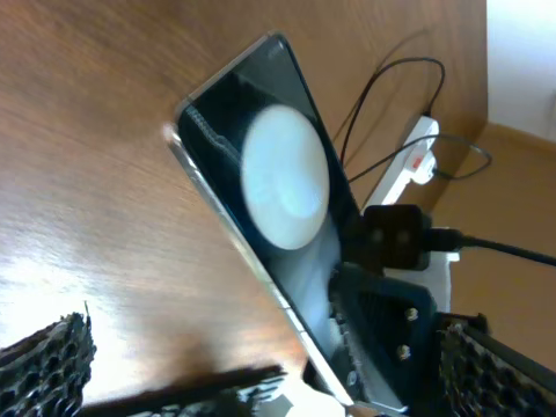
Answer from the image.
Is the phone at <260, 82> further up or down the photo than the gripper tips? In the photo, the phone at <260, 82> appears further up.
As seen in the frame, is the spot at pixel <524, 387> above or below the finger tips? The spot at pixel <524, 387> appears below the finger tips in the frame.
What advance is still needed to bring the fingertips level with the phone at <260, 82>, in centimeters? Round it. I'd say 7 centimeters.
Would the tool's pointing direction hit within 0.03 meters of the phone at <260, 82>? Nope
